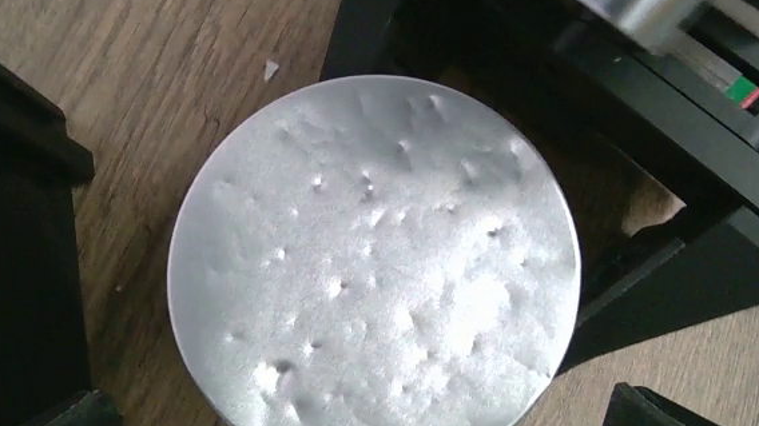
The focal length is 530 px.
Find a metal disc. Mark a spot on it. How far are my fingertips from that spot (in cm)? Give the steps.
Where the fingertips would meet: pixel (362, 421), depth ≈ 9.5 cm
Metal disc: pixel (373, 273), depth ≈ 10.4 cm
Forward = object depth - fingertip depth = 10.4 - 9.5 = 0.9 cm
Right of the fingertips ≈ 0.2 cm
Down from the fingertips ≈ -2.6 cm
Straight-line distance = √(forward² + right² + down²) = √(0.9² + 0.2² + (-2.6)²) = 2.8 cm
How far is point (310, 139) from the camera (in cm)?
11.2
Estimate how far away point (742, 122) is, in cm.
10.5
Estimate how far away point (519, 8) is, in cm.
12.0
